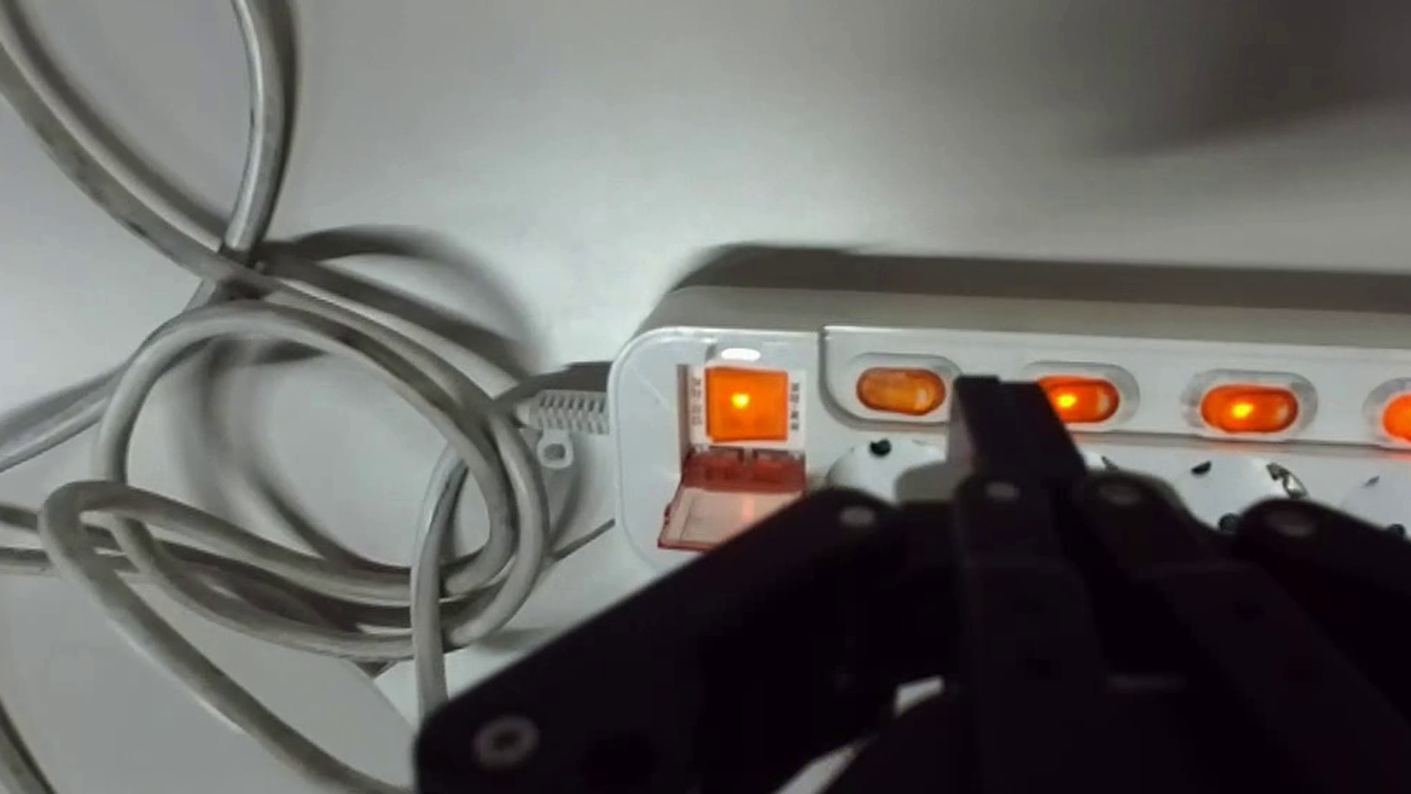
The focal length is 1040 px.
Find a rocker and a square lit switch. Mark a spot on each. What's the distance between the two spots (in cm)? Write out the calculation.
Rocker: at (902, 389), depth ~ 26.1 cm
Square lit switch: at (747, 401), depth ~ 26.8 cm
Offset in the image plane ~ 3.9 cm
Depth offset = 26.8 - 26.1 = 0.7 cm
Distance = sqrt(offset in the image plane**2 + depth offset**2) = sqrt(3.9**2 + 0.7**2) = 4.0 cm
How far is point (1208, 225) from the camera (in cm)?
27.6
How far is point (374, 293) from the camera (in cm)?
31.0
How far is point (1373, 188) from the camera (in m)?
0.269
